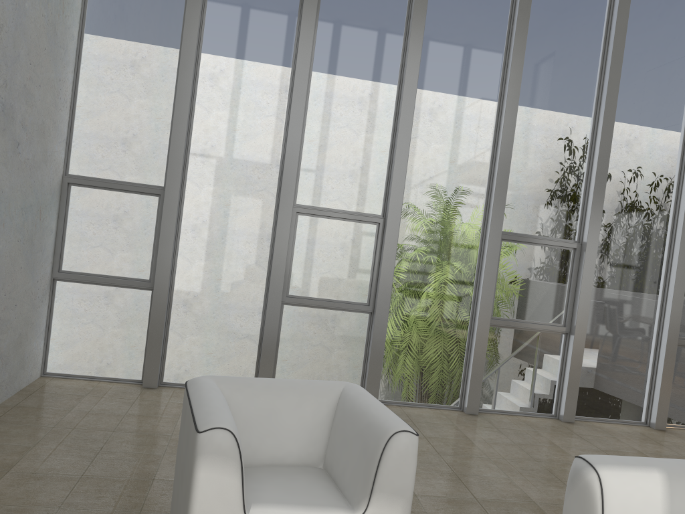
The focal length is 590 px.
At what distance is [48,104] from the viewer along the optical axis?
4209 millimetres

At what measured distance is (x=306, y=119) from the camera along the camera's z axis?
4988 mm

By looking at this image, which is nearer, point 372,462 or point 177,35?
point 372,462

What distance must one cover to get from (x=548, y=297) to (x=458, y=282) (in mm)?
864

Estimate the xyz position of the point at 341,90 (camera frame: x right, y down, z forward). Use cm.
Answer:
(-1, -141, 502)

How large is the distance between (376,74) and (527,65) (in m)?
1.37

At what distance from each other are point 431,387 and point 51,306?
10.7 ft

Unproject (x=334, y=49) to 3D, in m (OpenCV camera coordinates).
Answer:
(-0.07, -1.74, 5.00)

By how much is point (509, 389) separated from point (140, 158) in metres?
3.76

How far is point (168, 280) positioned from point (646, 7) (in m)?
4.88

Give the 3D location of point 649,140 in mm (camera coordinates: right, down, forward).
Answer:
(2818, -1066, 5450)

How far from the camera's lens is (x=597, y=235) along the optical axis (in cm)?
529

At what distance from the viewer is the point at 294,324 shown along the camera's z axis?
16.6 ft

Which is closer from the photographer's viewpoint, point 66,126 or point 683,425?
point 66,126

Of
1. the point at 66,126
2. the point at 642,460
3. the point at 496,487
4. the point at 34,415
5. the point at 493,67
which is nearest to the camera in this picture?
the point at 642,460

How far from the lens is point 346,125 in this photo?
16.5ft

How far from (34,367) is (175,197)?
66.4 inches

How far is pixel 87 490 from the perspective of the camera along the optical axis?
9.54 feet

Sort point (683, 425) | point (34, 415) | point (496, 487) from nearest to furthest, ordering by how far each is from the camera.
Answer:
1. point (496, 487)
2. point (34, 415)
3. point (683, 425)

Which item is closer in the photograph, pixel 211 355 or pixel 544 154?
pixel 211 355

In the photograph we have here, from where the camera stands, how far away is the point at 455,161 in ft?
17.0

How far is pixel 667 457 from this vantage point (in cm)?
464

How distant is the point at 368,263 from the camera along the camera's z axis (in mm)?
5116
